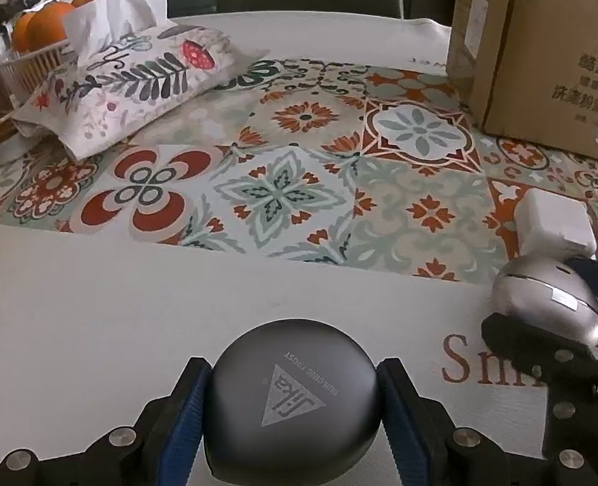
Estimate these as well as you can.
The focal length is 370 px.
Q1. Please estimate how far point (543, 163) lies from point (366, 56). Answer in m. Answer in JSON.
A1. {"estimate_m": 0.249}

Q2. how far is it the white table at (67, 321) to point (359, 238)
Answer in m. Answer in JSON.
A2. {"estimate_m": 0.165}

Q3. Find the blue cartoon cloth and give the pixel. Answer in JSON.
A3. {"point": null}

Q4. What distance separates point (43, 132) from the camera? Answer in m. Answer in JSON.
A4. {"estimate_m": 0.283}

